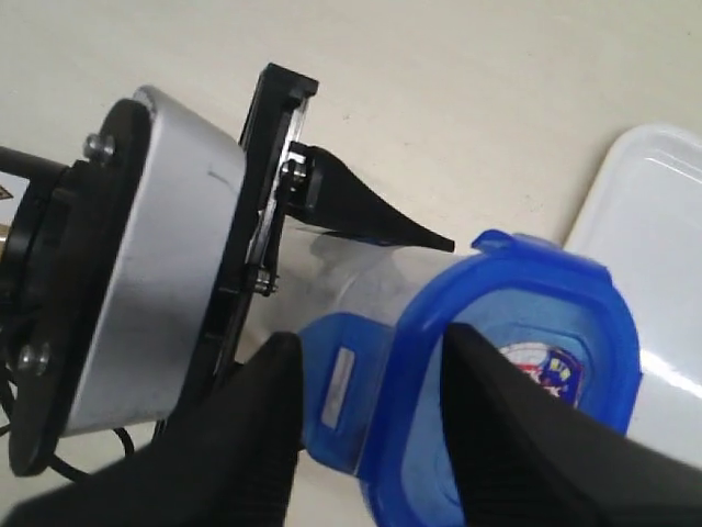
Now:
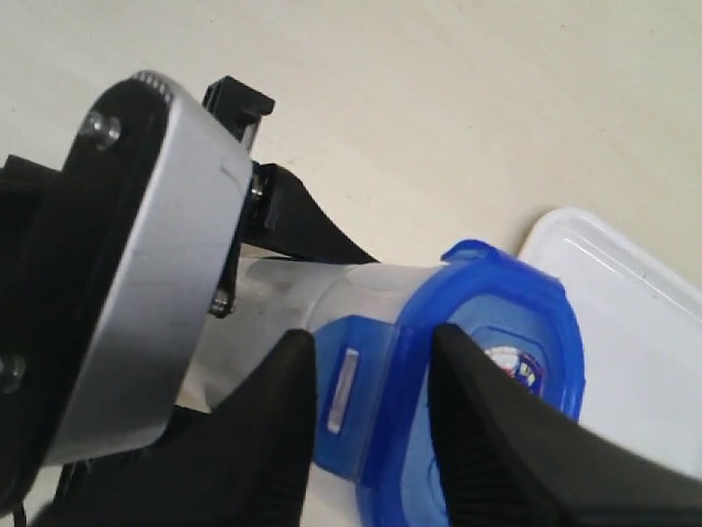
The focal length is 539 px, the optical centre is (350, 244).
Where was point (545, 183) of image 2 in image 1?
[617, 103]
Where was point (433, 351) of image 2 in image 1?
on the gripper
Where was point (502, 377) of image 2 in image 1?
on the gripper
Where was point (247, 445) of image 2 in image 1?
on the gripper
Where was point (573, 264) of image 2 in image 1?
[659, 183]
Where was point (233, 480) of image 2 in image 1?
on the gripper
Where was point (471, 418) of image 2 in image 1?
on the gripper
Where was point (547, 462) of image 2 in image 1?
on the gripper
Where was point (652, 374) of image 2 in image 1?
out of view
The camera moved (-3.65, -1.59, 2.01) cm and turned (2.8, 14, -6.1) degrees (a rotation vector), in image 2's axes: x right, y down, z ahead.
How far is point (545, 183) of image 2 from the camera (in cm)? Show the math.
Same point in image 1: (617, 103)
Lens distortion: small
Corrected for the turn = (617, 103) rotated by (-2.8, -14, 6.1) degrees = (477, 161)
Disparity in x = 477 - 545 = -68 px
Pixels from centre = 477 - 350 = 127 px
Depth = (focal length · move right - pixels from centre · move ahead) / disparity = (539 · (-3.65) - 127 · 2.01) / (-68) = (-1967.35 - 255.27) / (-68) = -2222.62 / (-68) = 32.7 cm
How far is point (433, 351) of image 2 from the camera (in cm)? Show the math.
Same point in image 1: it moves with the camera, so can't triangulate
Estimated depth ≈ 10.7 cm
